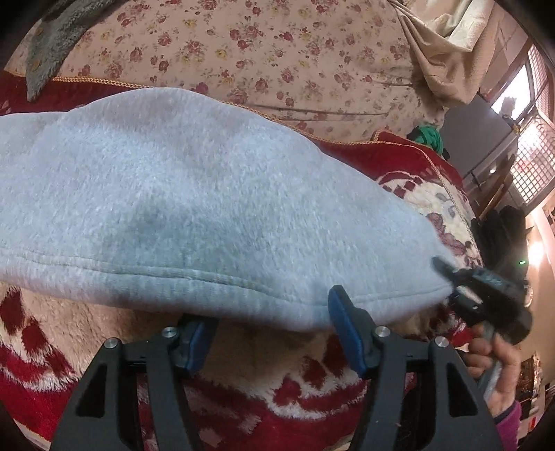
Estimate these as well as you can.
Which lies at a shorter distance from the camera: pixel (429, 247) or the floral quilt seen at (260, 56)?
Pixel (429, 247), it seems.
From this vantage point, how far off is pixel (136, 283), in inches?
I'd estimate 3.1 in.
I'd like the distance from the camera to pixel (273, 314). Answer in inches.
4.3 in.
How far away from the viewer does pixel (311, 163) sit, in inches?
It's 8.6 in away.
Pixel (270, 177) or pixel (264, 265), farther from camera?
pixel (270, 177)
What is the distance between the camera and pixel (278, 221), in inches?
Somewhere near 5.9 in.
